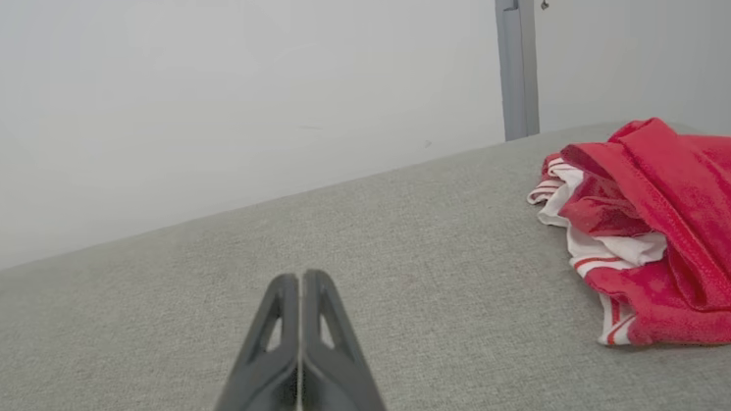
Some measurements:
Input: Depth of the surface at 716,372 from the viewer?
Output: ~23.3 cm
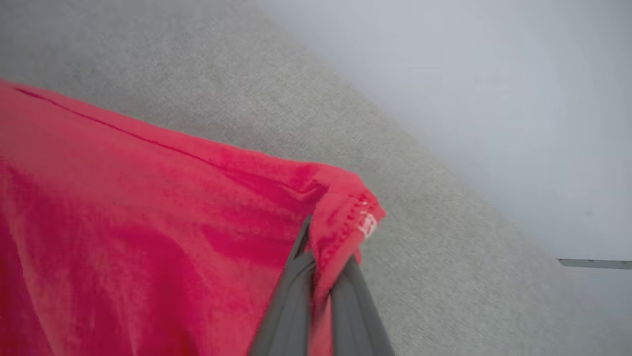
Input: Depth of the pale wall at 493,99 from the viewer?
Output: ~28.1 cm
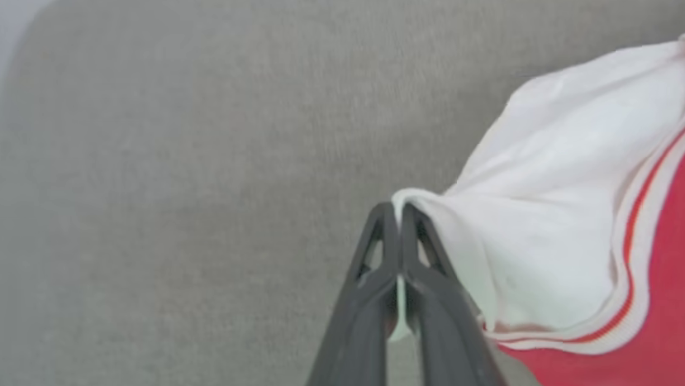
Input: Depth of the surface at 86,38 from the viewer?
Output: ~33.1 cm
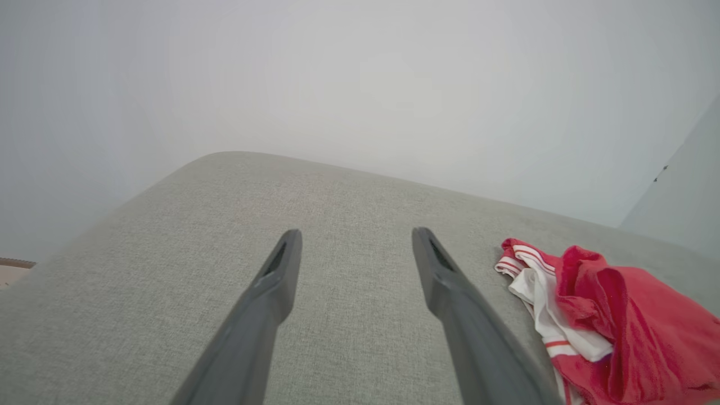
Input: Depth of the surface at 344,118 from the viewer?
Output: ~62.0 cm
